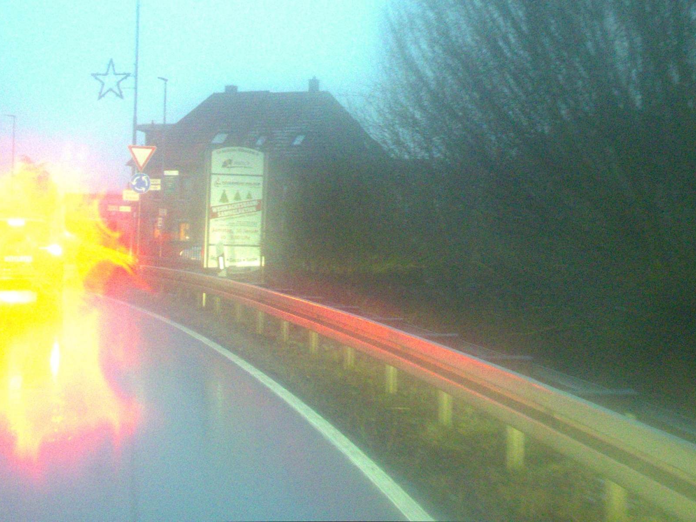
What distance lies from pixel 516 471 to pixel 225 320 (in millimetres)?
13527

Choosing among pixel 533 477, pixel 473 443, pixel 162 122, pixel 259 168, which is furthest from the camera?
pixel 162 122

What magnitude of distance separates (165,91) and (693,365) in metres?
28.8

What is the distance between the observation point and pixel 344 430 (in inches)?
442

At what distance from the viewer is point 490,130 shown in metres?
15.2

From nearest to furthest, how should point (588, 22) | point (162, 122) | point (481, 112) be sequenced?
point (481, 112), point (588, 22), point (162, 122)

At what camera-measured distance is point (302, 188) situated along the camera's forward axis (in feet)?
75.0

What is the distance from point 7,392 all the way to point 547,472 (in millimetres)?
20189

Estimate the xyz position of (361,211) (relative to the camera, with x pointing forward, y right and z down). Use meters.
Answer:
(23.81, 0.21, -0.79)

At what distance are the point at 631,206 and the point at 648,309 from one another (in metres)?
1.07

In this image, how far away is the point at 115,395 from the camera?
139 feet

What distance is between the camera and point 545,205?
14.6 meters

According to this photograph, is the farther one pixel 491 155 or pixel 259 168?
pixel 259 168

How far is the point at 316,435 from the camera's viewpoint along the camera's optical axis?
38.1 feet

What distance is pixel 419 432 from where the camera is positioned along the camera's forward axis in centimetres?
1151

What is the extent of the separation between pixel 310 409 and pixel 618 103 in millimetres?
4727

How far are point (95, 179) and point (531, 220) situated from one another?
2882 cm

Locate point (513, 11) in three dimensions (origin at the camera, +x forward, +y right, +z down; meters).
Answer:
(14.29, 1.58, -2.38)

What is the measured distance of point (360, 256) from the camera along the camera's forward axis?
77.3 feet

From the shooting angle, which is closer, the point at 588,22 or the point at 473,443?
the point at 473,443

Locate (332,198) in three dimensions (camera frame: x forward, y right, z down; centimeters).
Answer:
(2294, -25, -96)

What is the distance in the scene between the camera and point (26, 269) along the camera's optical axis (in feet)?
92.2

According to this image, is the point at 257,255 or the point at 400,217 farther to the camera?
the point at 257,255
